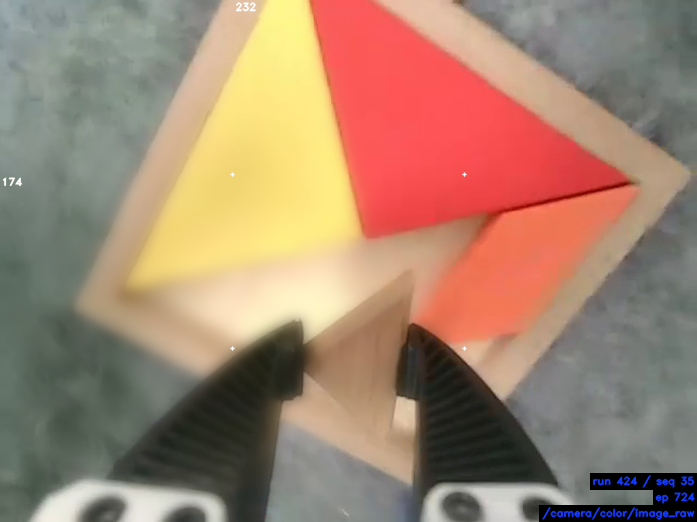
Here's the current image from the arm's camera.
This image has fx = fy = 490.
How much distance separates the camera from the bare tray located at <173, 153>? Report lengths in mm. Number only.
129

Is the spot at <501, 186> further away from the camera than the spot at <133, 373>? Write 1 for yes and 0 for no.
0

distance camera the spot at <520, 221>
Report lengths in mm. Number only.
129

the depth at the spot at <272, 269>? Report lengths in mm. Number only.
145

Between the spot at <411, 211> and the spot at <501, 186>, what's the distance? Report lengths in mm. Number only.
24

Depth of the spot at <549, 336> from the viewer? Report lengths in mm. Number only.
139

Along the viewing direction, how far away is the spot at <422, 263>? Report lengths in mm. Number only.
138

